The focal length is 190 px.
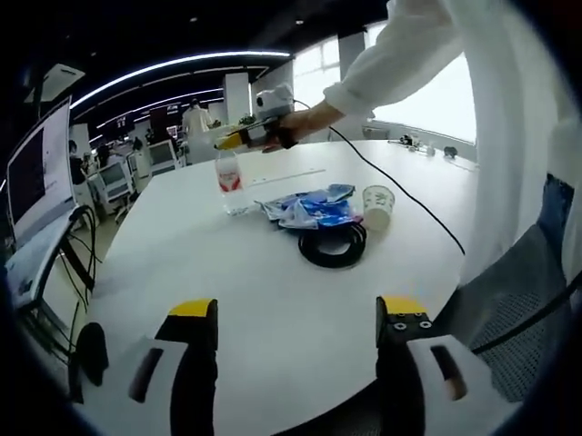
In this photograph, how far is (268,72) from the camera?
4.760 meters

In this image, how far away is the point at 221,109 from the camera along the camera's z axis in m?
5.261

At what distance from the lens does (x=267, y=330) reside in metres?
0.189

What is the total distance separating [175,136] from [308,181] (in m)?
3.306

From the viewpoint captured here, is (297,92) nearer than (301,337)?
No

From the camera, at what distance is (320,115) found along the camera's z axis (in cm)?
36.6

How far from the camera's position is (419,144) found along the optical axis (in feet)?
4.631

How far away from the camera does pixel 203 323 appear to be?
3.02 inches

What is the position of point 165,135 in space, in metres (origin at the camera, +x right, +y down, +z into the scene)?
(-1.885, -1.146, 2.092)

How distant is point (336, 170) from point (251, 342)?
642mm

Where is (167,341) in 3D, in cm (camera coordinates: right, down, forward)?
(-5.7, 5.5, 5.6)

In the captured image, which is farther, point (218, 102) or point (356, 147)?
point (218, 102)

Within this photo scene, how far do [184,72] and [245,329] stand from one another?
5963 mm

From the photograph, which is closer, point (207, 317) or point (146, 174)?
point (207, 317)

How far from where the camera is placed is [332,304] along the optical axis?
0.217 m

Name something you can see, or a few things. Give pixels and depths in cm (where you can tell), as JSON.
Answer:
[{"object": "clear water bottle", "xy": [229, 180]}, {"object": "black ring-shaped roll", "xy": [333, 245]}, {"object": "grey chair", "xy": [518, 291]}, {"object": "white round table", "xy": [273, 300], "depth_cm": 22.7}, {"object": "black cable", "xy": [413, 199]}, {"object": "paper cup", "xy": [376, 206], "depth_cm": 32.7}]

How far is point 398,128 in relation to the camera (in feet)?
7.392

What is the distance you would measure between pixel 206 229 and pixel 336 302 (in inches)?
11.85
